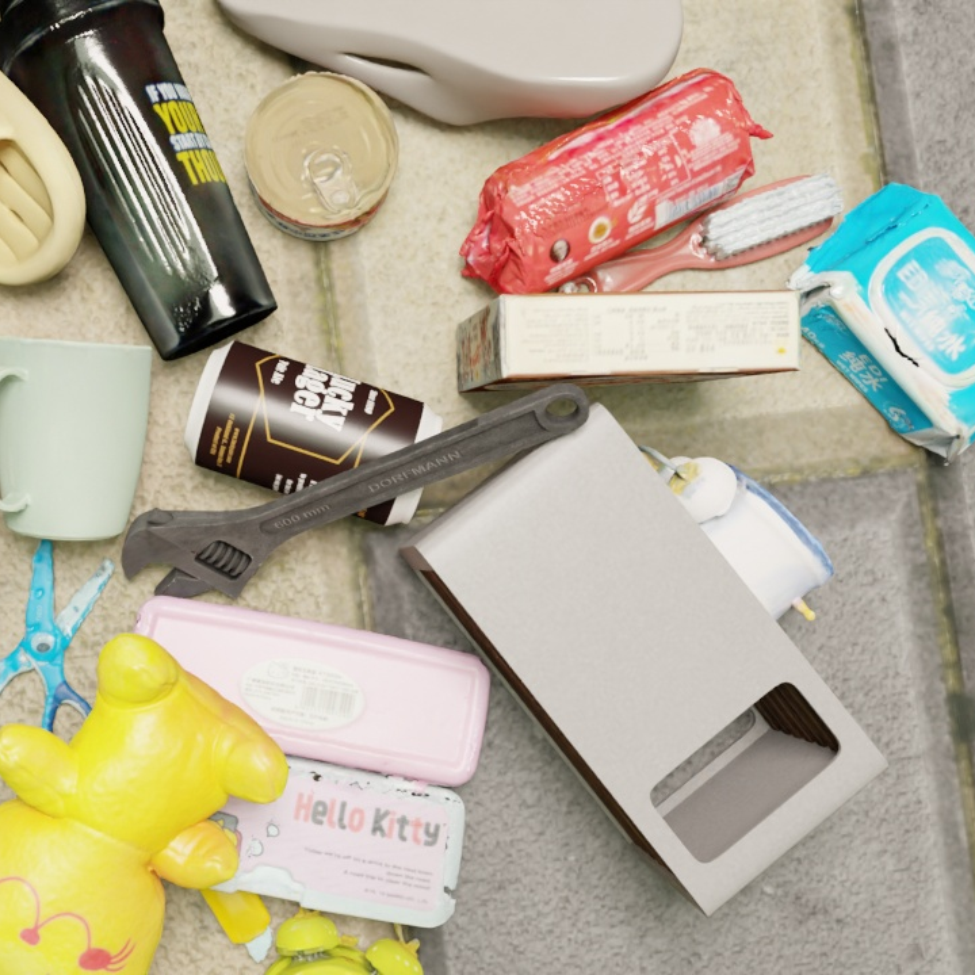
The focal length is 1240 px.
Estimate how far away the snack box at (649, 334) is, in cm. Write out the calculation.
Edge pixels: (455, 345), (799, 327)
Physical span ≈ 17.9 cm
Span in the image = √((799 − 455)² + (345 − 327)²) = 344 px
Distance = focal length × physical span ÷ span in the image = 1240 × 17.9 ÷ 344 = 64.5 cm
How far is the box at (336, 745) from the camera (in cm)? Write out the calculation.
Edge pixels: (135, 628), (489, 691)
Physical span ≈ 19.5 cm
Span in the image = √((489 − 135)² + (691 − 628)²) = 360 px
Distance = focal length × physical span ÷ span in the image = 1240 × 19.5 ÷ 360 = 67.2 cm
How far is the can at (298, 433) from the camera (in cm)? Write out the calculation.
Edge pixels: (188, 415), (421, 490)
Physical span ≈ 13.3 cm
Span in the image = √((421 − 188)² + (490 − 415)²) = 245 px
Distance = focal length × physical span ÷ span in the image = 1240 × 13.3 ÷ 245 = 67.3 cm
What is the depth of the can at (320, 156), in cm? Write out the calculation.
Edge pixels: (320, 72), (320, 241)
Physical span ≈ 9.5 cm
Span in the image = 241 − 72 = 169 px
Distance = focal length × physical span ÷ span in the image = 1240 × 9.5 ÷ 169 = 69.7 cm
